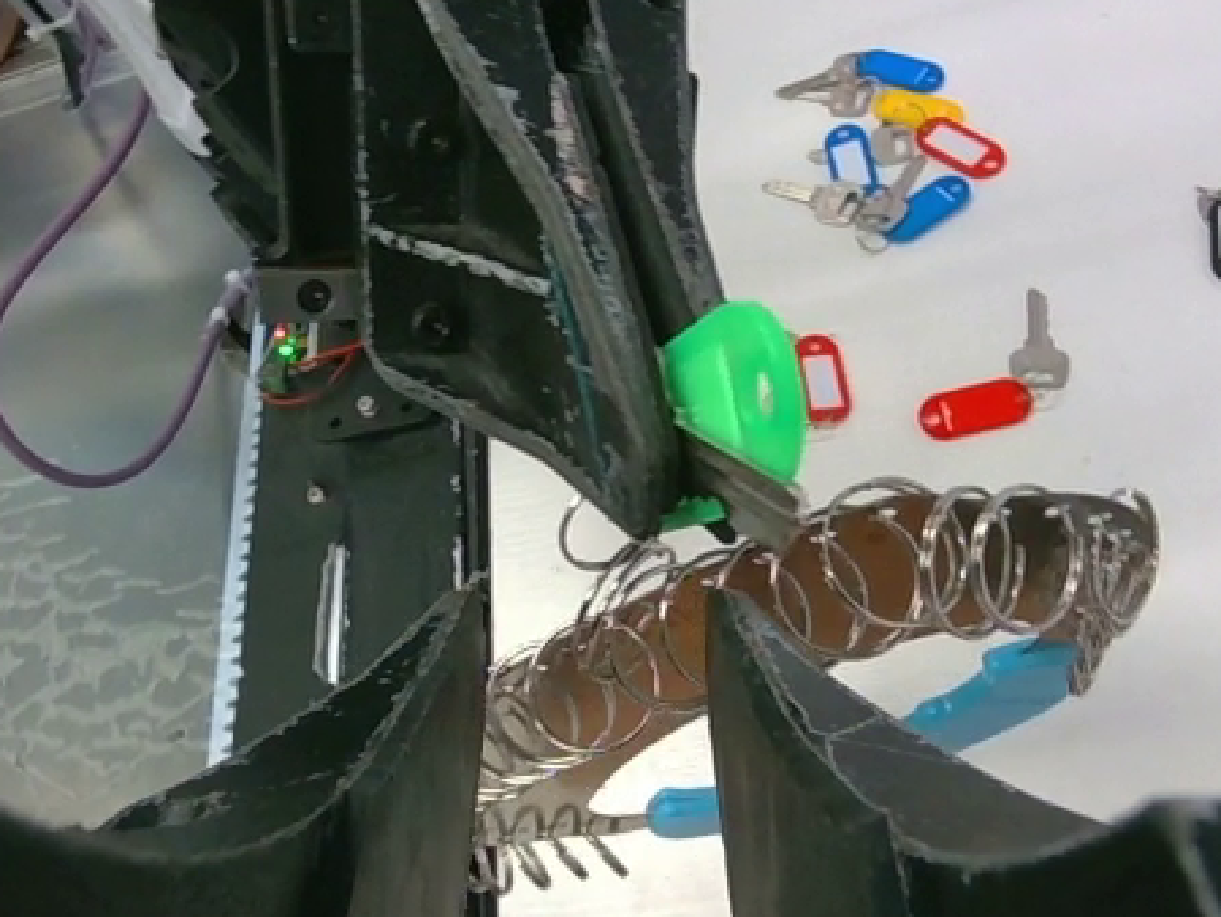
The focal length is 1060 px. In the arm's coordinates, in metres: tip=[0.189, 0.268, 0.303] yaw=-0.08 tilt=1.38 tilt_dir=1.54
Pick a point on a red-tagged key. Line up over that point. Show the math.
Red-tagged key: at (986, 405)
Where the gripper would land: (796, 881)
Error right in the image ≈ 0.101 m
Error up in the image ≈ 0.193 m
Image right, in the arm's axes = (cos(yaw), sin(yaw)) = (cos(-0.08), sin(-0.08)) = (0.997, -0.080)
Image up, in the arm's axes = (-sin(yaw), cos(yaw)) = (0.080, 0.997)
Move = error right · image right + error up · image up = 0.101 · (0.997, -0.080) + 0.193 · (0.080, 0.997) = (0.116, 0.184) m
Goal = tip + move = (0.189, 0.268) + (0.116, 0.184) = (0.305, 0.452) m
Length of the move = √(0.116² + 0.184²) = 0.218 m
Lined up before moving (within 0.02 m)? 0.218 ≥ 0.02, so no
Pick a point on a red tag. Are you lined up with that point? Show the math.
Red tag: at (818, 351)
Where the gripper would land: (796, 881)
Error right in the image ≈ 0.031 m
Error up in the image ≈ 0.235 m
Image right, in the arm's axes = (cos(yaw), sin(yaw)) = (cos(-0.08), sin(-0.08)) = (0.997, -0.080)
Image up, in the arm's axes = (-sin(yaw), cos(yaw)) = (0.080, 0.997)
Move = error right · image right + error up · image up = 0.031 · (0.997, -0.080) + 0.235 · (0.080, 0.997) = (0.050, 0.232) m
Goal = tip + move = (0.189, 0.268) + (0.050, 0.232) = (0.239, 0.500) m
Length of the move = √(0.050² + 0.232²) = 0.237 m
Lined up (within 0.02 m)? 0.237 ≥ 0.02, so no
